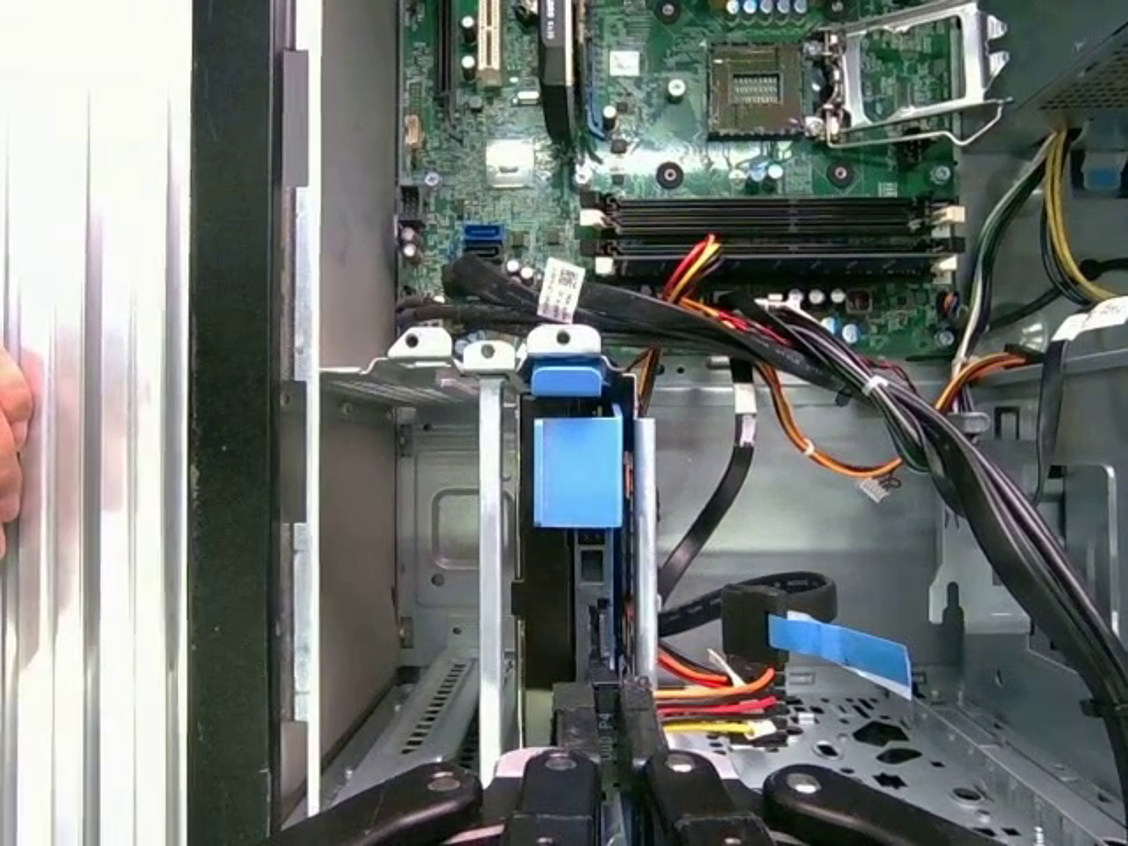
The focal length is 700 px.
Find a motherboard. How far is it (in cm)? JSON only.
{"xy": [601, 136], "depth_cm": 30.4}
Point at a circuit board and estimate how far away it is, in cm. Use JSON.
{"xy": [688, 78], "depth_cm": 30.7}
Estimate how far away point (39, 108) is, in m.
0.34
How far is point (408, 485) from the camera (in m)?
0.32
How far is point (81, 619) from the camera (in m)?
0.33
